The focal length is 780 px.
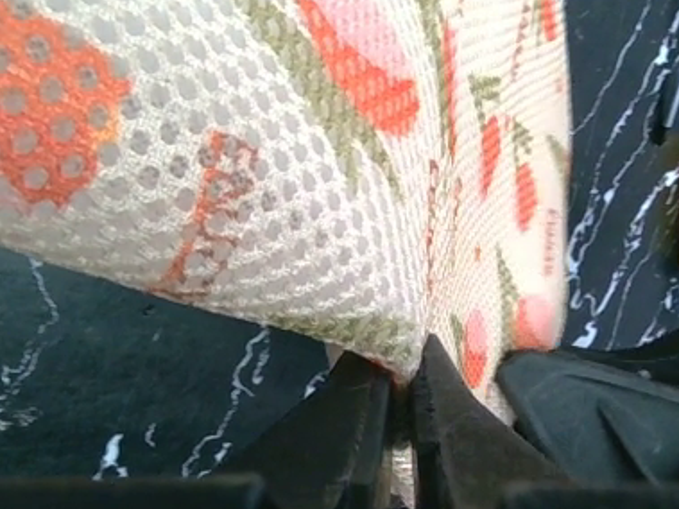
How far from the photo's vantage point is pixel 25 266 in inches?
8.04

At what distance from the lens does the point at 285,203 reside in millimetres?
116

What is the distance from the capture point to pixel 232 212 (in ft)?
0.368

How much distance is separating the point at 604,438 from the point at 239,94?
0.599ft

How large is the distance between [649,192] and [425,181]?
281mm

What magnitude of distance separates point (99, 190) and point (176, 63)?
1.9 cm

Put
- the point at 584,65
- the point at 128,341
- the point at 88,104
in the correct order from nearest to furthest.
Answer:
1. the point at 88,104
2. the point at 128,341
3. the point at 584,65

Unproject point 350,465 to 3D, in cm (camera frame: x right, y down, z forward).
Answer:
(0.1, 2.2, 8.3)

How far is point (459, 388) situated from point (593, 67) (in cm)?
24.3

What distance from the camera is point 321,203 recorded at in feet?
0.392

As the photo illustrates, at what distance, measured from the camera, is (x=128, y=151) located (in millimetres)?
103

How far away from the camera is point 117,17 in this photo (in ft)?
0.326

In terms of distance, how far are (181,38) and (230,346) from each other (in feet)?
0.543

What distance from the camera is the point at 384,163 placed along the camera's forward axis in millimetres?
132

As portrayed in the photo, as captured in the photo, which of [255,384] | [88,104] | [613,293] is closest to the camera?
[88,104]

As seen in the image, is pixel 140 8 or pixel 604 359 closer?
pixel 140 8

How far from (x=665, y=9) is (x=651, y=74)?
29 mm

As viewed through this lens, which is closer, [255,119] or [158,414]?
[255,119]

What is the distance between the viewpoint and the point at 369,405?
101mm

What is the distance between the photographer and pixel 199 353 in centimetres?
25.2

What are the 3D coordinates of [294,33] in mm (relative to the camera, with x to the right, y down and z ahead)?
(-6, -33, 117)

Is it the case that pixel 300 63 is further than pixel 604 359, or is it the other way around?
pixel 604 359

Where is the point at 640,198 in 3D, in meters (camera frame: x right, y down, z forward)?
(0.155, -0.029, 0.385)
